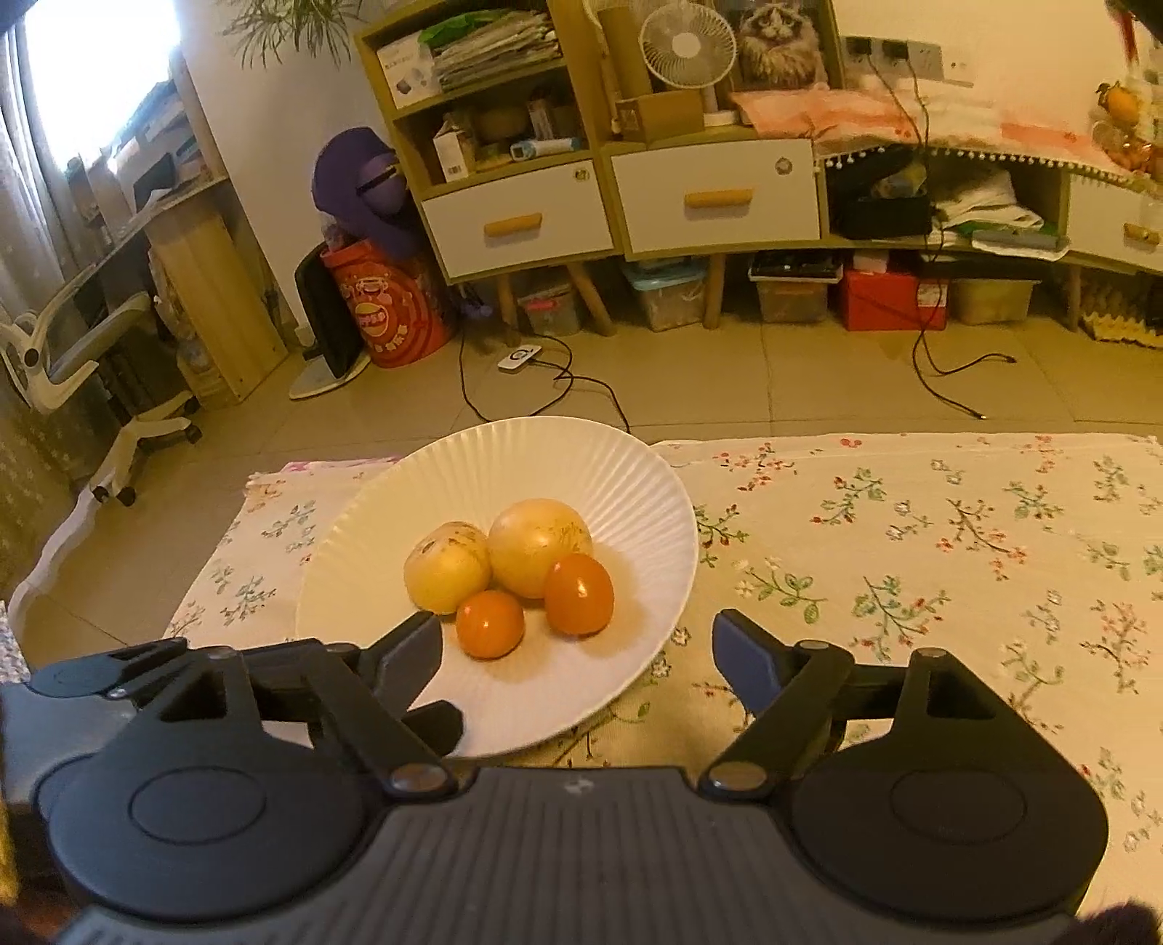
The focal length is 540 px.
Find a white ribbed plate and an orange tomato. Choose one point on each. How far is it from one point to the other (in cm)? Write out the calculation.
White ribbed plate: at (632, 500), depth ≈ 27.8 cm
Orange tomato: at (579, 589), depth ≈ 22.7 cm
Difference across the image ≈ 4.6 cm
Depth difference = 27.8 − 22.7 = 5.1 cm
Straight-line distance = √(difference across the image² + depth difference²) = √(4.6² + 5.1²) = 6.9 cm
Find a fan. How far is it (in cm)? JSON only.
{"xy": [688, 41], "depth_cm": 71.7}
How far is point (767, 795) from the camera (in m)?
0.053
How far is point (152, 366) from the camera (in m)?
1.468
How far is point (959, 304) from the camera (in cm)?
85.1
